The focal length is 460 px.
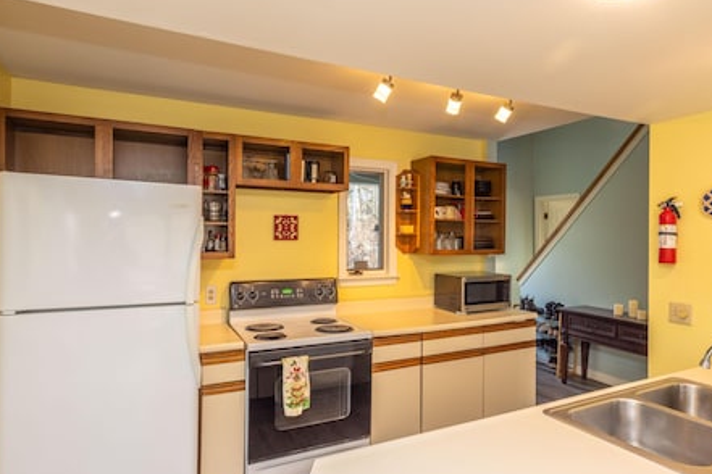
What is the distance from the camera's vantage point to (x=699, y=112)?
7.44 ft

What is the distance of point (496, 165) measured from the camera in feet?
12.0

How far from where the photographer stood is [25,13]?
187 centimetres

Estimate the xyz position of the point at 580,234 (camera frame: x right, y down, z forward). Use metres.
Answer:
(2.34, -0.02, 4.65)

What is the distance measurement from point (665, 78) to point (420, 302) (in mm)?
2253

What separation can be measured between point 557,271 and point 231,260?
3602mm

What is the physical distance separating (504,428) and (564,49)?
51.6 inches

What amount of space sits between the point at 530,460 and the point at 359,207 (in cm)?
245

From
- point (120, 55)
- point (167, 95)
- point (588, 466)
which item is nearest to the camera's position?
point (588, 466)

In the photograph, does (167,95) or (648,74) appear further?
(167,95)

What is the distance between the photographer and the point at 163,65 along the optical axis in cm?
236

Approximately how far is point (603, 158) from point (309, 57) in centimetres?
430

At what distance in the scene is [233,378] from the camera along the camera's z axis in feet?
7.87

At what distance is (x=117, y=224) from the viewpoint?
2011 mm

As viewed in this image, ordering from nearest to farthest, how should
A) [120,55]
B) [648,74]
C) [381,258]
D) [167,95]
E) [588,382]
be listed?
1. [648,74]
2. [120,55]
3. [167,95]
4. [381,258]
5. [588,382]

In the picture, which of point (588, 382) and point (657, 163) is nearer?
point (657, 163)

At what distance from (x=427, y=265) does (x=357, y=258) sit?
62cm

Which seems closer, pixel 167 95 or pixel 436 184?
pixel 167 95

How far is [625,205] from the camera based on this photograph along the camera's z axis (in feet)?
13.8

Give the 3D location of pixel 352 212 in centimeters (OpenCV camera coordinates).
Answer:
(-2, -19, 343)

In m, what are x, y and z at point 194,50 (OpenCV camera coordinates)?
(-0.75, -0.87, 2.18)

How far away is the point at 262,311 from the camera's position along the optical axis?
9.81 ft

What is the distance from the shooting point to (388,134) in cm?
354
